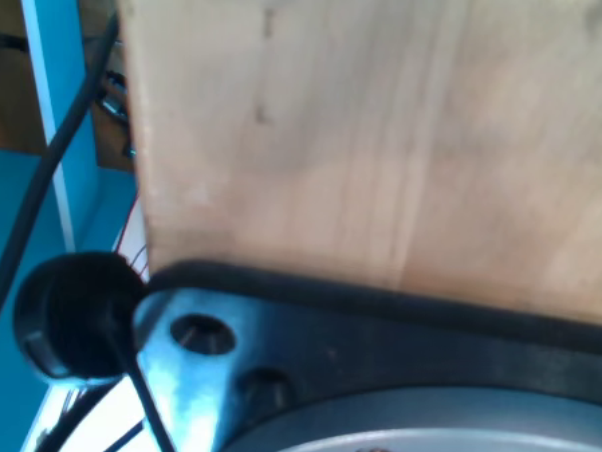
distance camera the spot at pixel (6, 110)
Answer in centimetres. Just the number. 122.0
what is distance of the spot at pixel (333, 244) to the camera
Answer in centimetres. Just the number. 13.2
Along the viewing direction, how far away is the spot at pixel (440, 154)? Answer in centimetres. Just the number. 11.6
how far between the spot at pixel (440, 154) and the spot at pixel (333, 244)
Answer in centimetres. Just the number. 2.5
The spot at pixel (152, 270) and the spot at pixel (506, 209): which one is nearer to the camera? spot at pixel (506, 209)
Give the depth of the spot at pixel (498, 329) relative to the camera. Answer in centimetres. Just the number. 13.6
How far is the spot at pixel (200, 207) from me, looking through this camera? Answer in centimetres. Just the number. 13.1
